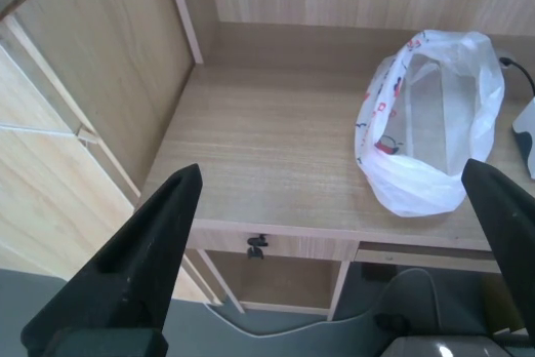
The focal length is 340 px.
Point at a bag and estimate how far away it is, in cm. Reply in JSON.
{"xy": [435, 94], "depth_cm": 59.5}
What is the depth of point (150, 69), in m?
0.524
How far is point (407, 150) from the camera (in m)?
0.535
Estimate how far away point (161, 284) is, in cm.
9.6
